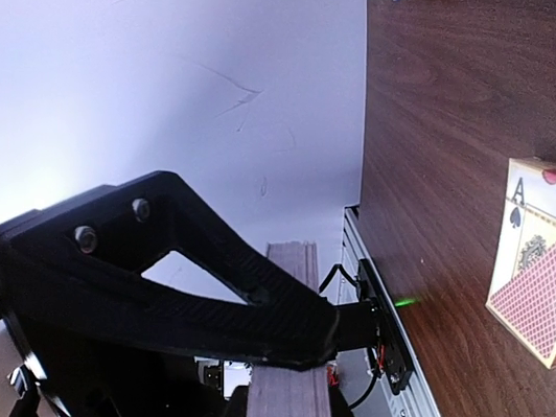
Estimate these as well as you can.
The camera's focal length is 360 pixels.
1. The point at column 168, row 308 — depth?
6.9 cm
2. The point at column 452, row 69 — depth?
23.1 cm
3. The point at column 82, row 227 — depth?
8.2 cm
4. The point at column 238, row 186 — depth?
56.6 cm
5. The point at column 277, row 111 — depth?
50.3 cm
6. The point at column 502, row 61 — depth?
17.2 cm
